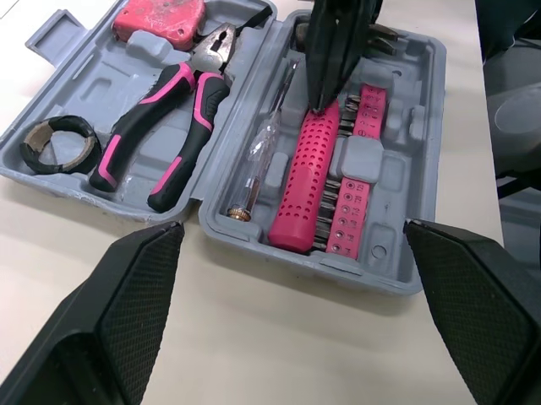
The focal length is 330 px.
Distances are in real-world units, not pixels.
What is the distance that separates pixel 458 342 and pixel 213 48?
228 millimetres

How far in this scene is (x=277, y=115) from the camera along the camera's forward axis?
21.1cm

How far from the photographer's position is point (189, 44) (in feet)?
0.804

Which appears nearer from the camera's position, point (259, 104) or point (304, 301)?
point (304, 301)

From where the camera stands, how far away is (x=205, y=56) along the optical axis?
0.229 meters

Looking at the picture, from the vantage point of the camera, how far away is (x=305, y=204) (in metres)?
0.176

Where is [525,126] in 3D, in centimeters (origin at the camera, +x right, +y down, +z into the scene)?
(25.0, -7.3, 31.8)

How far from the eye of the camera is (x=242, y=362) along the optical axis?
0.164 m

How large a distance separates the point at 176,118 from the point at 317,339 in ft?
0.525

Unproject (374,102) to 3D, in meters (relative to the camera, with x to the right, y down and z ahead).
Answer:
(0.069, -0.064, 0.215)

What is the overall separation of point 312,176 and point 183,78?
0.109m

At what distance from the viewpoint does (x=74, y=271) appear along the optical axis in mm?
183

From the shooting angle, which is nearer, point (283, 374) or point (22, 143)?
point (283, 374)

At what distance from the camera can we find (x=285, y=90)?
0.221 m

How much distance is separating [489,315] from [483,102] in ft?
0.771

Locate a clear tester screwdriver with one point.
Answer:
[264, 139]

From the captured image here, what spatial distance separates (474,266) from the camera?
68 millimetres
